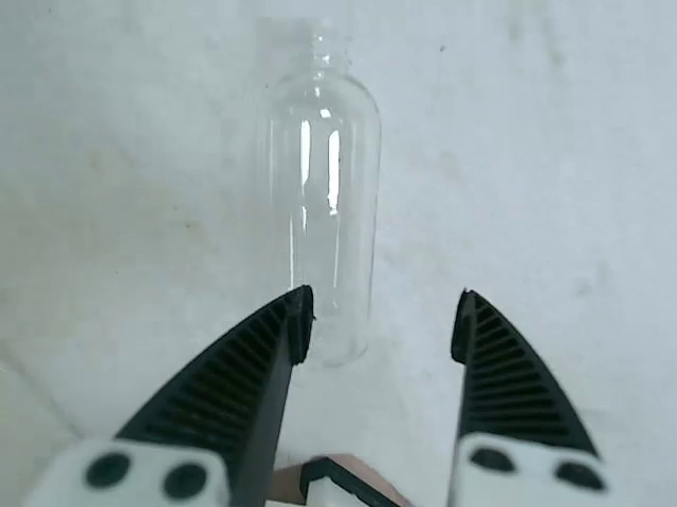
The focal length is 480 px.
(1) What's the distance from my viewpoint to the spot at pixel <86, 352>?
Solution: Somewhere near 8.4in.
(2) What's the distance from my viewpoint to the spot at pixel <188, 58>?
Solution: Somewhere near 7.1in.
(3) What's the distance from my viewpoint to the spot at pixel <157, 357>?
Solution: Somewhere near 8.4in.
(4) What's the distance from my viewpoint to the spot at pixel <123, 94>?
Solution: Somewhere near 7.2in.
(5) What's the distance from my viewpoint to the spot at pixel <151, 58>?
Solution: Somewhere near 7.1in.
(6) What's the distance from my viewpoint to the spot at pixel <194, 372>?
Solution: Somewhere near 3.8in.
